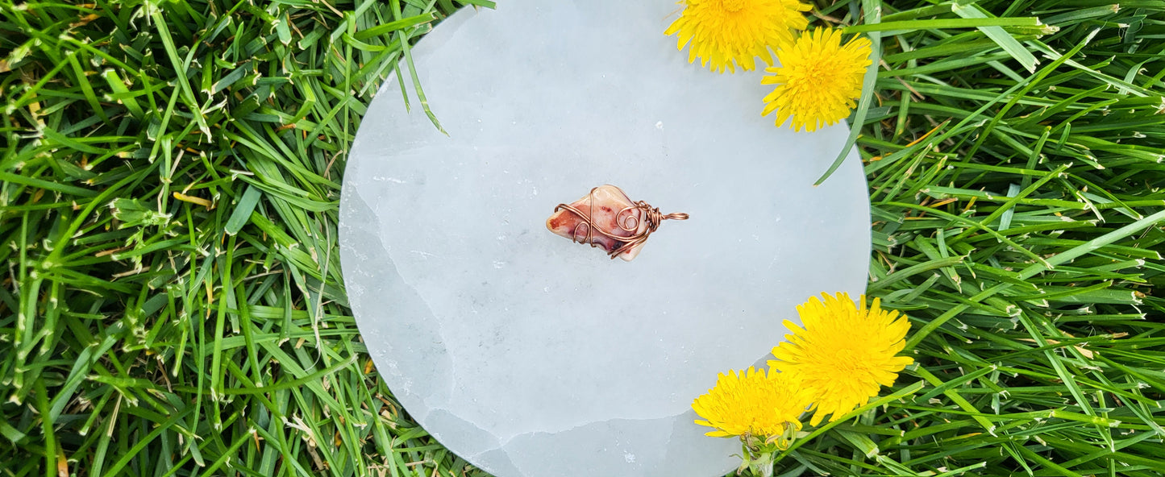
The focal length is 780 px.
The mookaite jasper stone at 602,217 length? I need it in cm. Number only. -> 2.9
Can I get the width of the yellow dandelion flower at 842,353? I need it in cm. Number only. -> 3.9
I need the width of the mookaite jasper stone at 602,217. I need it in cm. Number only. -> 1.8
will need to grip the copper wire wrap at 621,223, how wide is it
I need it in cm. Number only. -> 2.0
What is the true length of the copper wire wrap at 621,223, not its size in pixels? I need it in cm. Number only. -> 3.9
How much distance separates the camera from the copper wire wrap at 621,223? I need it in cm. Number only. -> 22.4
